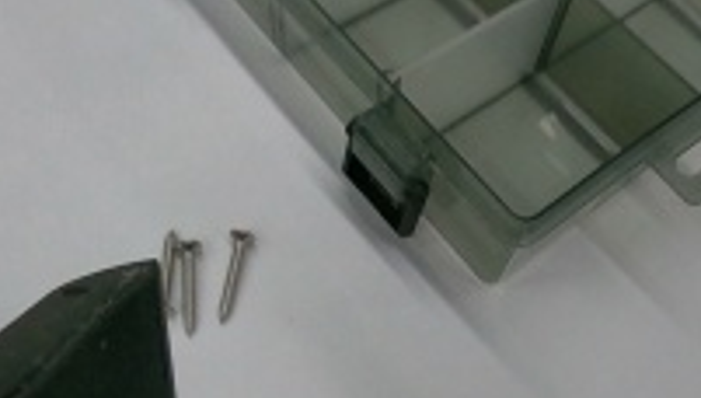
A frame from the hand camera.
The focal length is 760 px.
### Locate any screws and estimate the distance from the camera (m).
x=190, y=284, 0.20m

